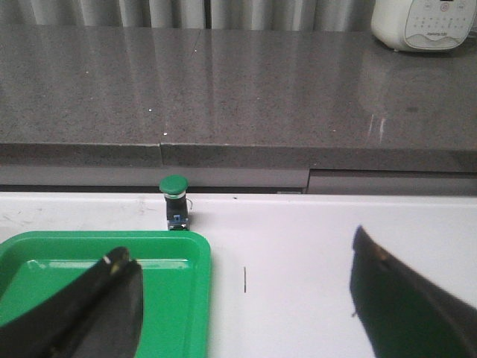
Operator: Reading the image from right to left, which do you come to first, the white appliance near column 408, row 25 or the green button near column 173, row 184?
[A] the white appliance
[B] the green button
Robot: [A]
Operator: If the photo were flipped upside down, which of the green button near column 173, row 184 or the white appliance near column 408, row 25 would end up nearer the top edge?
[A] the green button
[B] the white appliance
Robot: [A]
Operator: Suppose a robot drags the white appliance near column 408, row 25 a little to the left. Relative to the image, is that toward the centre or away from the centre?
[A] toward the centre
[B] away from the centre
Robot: [A]
